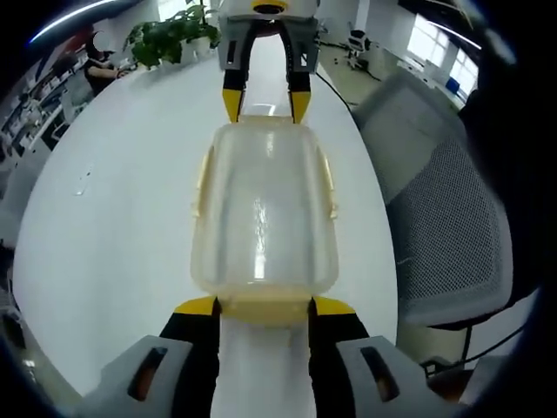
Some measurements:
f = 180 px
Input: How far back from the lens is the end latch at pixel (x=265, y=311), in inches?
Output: 4.2 in
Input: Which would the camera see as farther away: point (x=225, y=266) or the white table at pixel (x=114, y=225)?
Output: the white table at pixel (x=114, y=225)
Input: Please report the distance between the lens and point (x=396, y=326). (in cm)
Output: 16.3 cm
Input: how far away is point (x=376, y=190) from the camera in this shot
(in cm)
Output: 25.5 cm
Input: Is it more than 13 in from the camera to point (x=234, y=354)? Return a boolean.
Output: false
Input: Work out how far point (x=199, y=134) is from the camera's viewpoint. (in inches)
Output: 11.8 in
